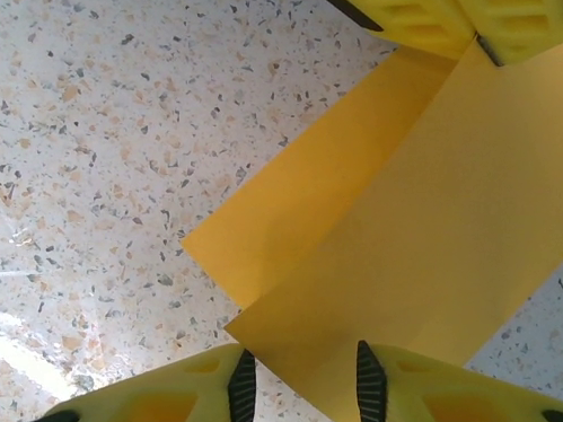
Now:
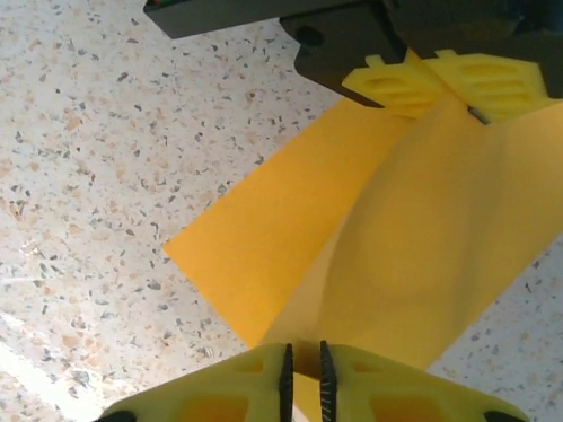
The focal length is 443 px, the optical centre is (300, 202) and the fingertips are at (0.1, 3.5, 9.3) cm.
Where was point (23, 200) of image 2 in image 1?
[12, 182]
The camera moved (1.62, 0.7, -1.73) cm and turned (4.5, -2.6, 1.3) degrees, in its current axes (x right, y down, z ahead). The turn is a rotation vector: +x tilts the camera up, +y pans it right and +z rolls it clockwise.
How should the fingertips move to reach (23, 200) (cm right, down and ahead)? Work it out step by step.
Match in image 1: (12, 182)
Lens distortion: small
With the camera's turn undone = (12, 182) rotated by (-4.5, 2.6, -1.3) degrees = (40, 223)
Parallax in y = 223 - 200 = 23 px
Pixels from centre = 223 - 202 = 21 px
Depth = (focal length * move down - pixels from centre * move ahead) / parallax = (443 * 0.7 - 21 * (-1.73)) / 23 = (310.1 - (-36.33)) / 23 = 346.43 / 23 = 15.1 cm
Right of the camera = (x - centre x) * depth / focal length = (23 - 300) * 15.1 / 443 = -9.4 cm
Down from the camera = (y - centre y) * depth / focal length = (200 - 202) * 15.1 / 443 = -0.1 cm
Offset = (right, down, depth) - fingertips = (-9.4, -0.1, 15.1) - (0.1, 3.5, 9.3) = (-9.5, -3.6, 5.8) cm
If I closed now, would that point be between the fingertips? no
